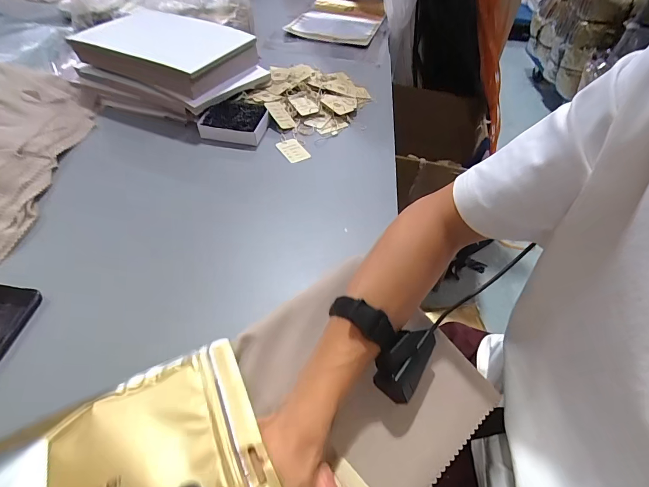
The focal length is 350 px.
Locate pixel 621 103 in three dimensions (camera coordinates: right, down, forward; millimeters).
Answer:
(193, -91, 218)

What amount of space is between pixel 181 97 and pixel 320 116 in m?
0.252

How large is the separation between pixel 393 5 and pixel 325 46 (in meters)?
0.303

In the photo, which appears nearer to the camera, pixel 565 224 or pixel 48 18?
pixel 565 224

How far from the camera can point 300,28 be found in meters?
1.040

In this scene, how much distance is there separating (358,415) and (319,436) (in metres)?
0.067

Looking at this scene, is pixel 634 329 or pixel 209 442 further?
pixel 209 442

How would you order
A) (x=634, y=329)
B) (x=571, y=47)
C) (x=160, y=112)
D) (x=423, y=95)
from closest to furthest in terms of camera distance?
1. (x=634, y=329)
2. (x=160, y=112)
3. (x=423, y=95)
4. (x=571, y=47)

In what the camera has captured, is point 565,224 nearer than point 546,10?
Yes

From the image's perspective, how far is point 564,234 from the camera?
0.269 m

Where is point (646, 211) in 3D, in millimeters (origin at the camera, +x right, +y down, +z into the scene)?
(201, -20, 209)

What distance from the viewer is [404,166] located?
0.896 m

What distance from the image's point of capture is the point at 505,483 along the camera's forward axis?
0.343m

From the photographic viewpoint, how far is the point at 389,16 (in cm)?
108.3

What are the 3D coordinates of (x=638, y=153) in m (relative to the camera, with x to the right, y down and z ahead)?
(0.201, -0.057, 0.214)

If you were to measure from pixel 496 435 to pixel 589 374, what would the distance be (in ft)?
0.423

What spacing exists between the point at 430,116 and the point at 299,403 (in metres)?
1.276

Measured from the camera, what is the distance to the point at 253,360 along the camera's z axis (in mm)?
348

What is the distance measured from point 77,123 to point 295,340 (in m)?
0.578

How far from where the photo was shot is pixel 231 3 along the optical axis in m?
0.842

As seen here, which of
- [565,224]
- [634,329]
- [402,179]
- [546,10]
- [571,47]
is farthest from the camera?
[546,10]

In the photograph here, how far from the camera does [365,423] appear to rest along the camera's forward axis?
0.330 m

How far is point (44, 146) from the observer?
587mm
